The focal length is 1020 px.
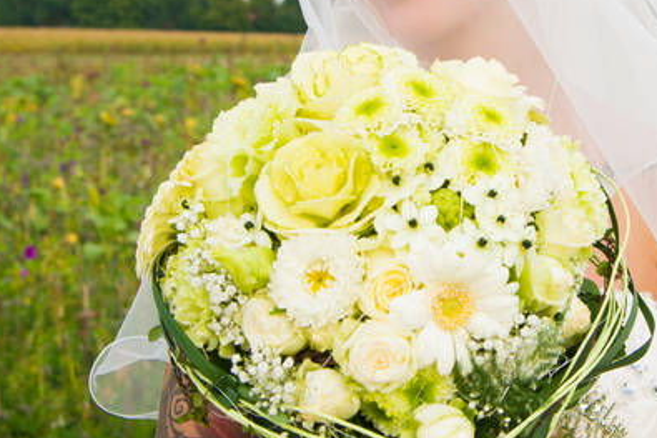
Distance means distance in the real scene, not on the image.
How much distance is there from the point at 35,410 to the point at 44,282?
98cm

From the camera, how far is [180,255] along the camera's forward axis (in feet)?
4.34

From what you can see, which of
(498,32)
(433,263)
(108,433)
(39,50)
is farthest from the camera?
(39,50)

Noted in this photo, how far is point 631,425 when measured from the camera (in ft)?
5.52

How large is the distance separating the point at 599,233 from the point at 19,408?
12.3ft

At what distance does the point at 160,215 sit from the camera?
1.43 m

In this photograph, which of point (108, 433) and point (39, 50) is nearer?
point (108, 433)

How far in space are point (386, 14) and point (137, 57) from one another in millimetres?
10826

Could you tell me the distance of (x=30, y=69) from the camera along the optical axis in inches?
469

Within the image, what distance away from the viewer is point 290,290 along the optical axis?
1183 mm

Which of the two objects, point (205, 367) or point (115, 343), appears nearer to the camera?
point (205, 367)

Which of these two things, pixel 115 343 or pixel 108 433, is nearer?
pixel 115 343

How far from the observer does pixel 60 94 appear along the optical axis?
9.73m

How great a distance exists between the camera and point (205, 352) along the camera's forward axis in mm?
1341

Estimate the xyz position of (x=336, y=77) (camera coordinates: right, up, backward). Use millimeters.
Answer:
(11, 188, -1355)

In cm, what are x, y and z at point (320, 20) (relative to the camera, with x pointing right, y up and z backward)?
(-2, 49, -251)

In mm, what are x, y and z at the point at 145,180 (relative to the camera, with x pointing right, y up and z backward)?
(-1139, 254, -6663)

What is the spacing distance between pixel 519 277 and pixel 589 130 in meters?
0.75

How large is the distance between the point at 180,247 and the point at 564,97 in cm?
91

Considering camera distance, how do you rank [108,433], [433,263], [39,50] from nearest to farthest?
[433,263], [108,433], [39,50]

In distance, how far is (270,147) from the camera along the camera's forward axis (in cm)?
129

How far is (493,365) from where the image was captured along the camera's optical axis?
1.19 metres

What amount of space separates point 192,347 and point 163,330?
0.60 feet
